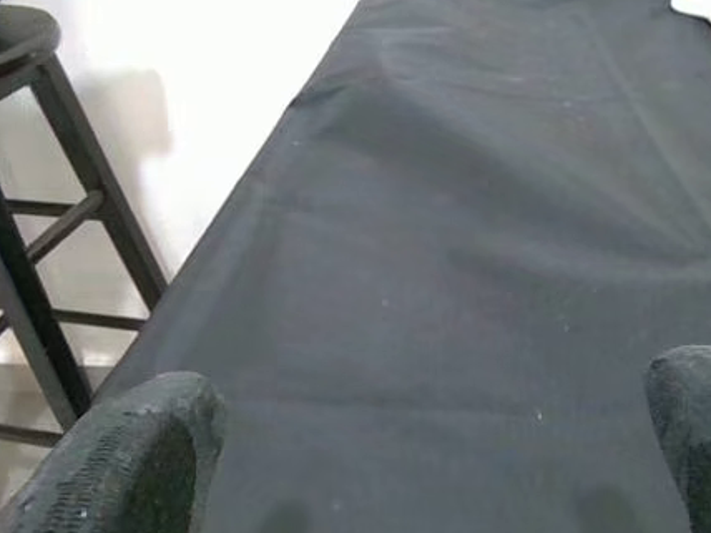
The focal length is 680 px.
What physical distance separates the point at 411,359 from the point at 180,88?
2.438 feet

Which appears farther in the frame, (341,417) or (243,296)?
(243,296)

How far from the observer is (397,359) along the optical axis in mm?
206

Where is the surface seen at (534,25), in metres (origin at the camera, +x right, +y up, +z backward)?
(0.125, 0.166, -0.473)

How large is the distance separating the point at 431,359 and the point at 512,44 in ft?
0.990

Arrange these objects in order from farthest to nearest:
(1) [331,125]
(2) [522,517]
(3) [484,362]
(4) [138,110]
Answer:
1. (4) [138,110]
2. (1) [331,125]
3. (3) [484,362]
4. (2) [522,517]

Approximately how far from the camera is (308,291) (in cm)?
23.8

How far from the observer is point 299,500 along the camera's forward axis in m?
0.170

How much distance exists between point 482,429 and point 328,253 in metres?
0.100

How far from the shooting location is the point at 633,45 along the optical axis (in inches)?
16.66

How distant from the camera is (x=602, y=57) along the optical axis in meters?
0.409

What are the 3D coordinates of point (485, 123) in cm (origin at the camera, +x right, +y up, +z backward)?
(6.5, 7.0, -33.6)

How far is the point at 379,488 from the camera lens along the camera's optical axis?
0.170 m

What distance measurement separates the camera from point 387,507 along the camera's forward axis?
165 mm

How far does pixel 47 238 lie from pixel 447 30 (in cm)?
52.0

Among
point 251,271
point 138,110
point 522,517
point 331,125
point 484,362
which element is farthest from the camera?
point 138,110

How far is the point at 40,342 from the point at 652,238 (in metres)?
0.688

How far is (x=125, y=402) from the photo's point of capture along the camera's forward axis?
85mm

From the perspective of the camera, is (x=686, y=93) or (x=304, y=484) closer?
(x=304, y=484)

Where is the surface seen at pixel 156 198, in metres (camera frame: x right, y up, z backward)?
(-0.274, 0.093, -0.963)

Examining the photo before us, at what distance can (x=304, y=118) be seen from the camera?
0.356 metres

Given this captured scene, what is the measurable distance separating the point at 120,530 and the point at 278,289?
0.173m

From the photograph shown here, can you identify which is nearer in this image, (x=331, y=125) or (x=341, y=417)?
(x=341, y=417)
